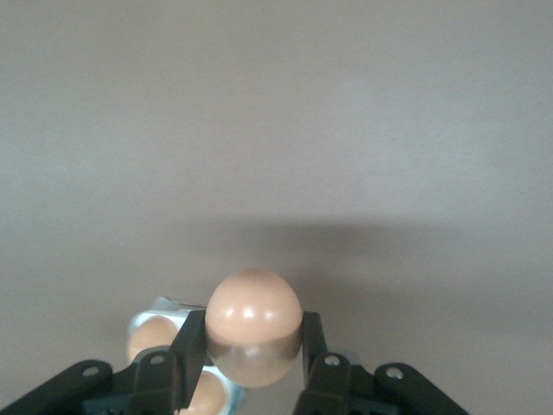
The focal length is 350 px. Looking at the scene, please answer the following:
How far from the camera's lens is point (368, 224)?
0.298 meters

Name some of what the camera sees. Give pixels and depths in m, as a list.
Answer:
- egg (254, 325): 0.133 m

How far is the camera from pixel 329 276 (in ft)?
1.012

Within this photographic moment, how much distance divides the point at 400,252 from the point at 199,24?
0.280 meters

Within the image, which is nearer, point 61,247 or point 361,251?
point 361,251

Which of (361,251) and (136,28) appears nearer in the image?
(361,251)

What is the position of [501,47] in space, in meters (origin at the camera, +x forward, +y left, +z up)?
(0.267, -0.174, 0.124)

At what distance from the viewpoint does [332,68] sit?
0.302 meters

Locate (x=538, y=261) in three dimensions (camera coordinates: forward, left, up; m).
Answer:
(0.265, -0.202, -0.041)

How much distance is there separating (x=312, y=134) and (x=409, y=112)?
0.269ft

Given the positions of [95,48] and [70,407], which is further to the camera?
[95,48]

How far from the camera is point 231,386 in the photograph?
0.978 ft

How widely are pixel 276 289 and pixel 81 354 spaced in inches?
13.68

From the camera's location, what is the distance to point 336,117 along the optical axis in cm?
30.2

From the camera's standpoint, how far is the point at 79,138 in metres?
0.374

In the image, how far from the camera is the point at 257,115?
32.1 centimetres

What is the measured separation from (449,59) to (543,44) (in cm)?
6.5

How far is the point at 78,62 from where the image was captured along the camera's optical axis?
1.220ft
